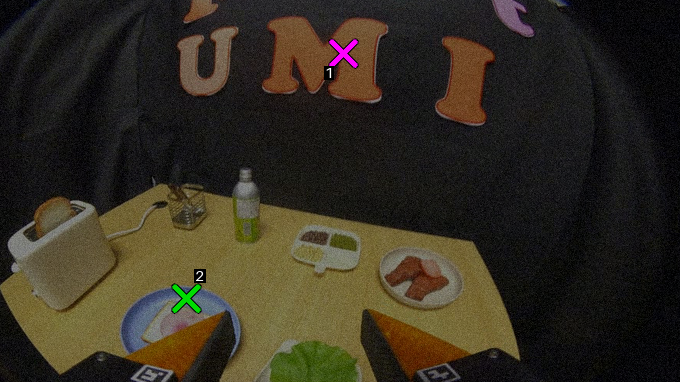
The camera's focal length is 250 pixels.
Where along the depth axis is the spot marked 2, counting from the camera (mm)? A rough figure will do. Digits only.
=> 341
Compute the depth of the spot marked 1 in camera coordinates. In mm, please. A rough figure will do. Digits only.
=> 640
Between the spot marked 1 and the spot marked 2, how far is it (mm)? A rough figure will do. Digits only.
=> 788
